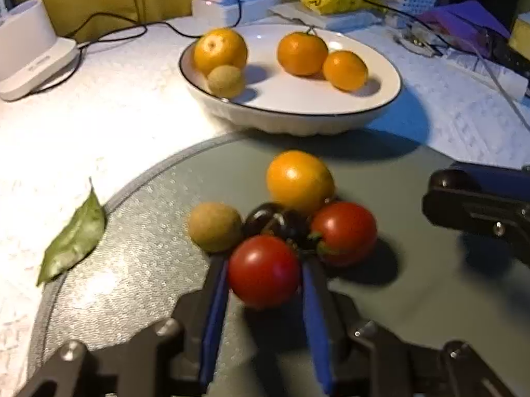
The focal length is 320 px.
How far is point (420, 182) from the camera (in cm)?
19.3
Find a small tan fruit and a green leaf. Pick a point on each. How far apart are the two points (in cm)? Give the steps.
Small tan fruit: at (213, 225), depth ≈ 13.8 cm
Green leaf: at (81, 234), depth ≈ 14.9 cm
Difference across the image ≈ 7.6 cm
Depth difference = 14.9 - 13.8 = 1.1 cm
Total distance = √(difference across the image² + depth difference²) = √(7.6² + 1.1²) = 7.7 cm
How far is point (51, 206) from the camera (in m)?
0.162
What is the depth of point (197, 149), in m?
0.200
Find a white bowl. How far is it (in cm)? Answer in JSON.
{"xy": [277, 101], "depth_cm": 23.2}
